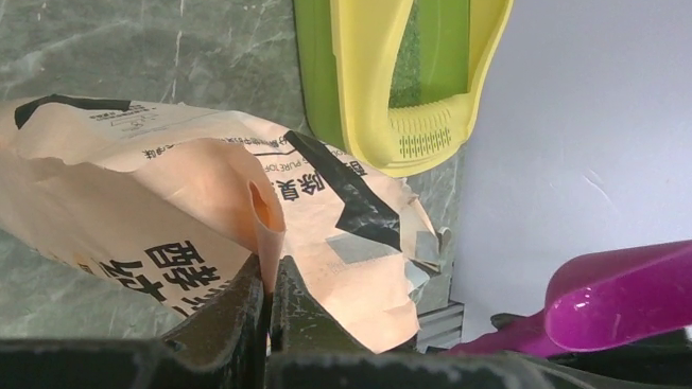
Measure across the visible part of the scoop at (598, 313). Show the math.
True size ≈ 6.0 cm
Endpoints: (590, 255), (604, 349)
Size in pixels = √((604 - 590)² + (349 - 255)²) = 95 px
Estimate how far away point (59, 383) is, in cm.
3.3
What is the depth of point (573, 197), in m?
0.76
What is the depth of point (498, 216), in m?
0.85
